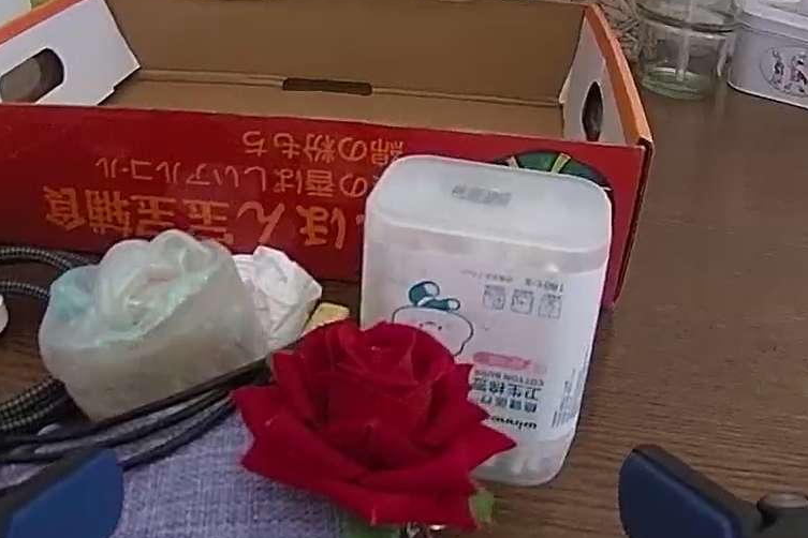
[request] Camera directions only: what left/right, up/down and forward/back move takes the box at (126, 110) to the red rose at (364, 419)? Answer in inches. Count left and up and forward as positive.
[reply] (-3.6, -3.5, -4.8)
[request] If the gripper fingers can only open to 0.8 in, is the red rose narrow enough to fit between them?
[reply] no
